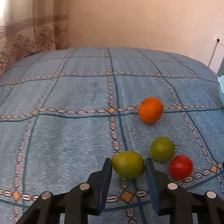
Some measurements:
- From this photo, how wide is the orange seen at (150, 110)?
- 0.035 m
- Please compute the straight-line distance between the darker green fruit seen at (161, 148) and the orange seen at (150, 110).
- 0.057 m
